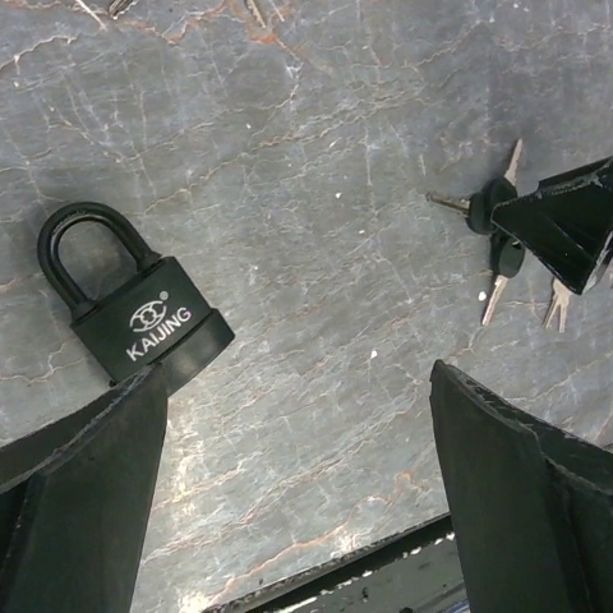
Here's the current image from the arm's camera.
Sorting objects by depth in ascending order, with depth measured from the camera, which comes first, the black lock or the thin silver key located at (x=560, y=312)?
(1) the black lock (2) the thin silver key
-> 1
If you subtract the horizontal image position of the black lock from that of the thin silver key located at (x=560, y=312), measured from the left edge, is the result positive?
(1) no (2) yes
-> 2
From the middle of the image, which direction, right or left, should a sideways sweep go so that it reaches the border having never met the black lock?
(1) right (2) left
-> 1
To centre the thin silver key located at (x=560, y=312) by trimming the frame, which side should I trim, right or left?
(1) left (2) right
-> 1
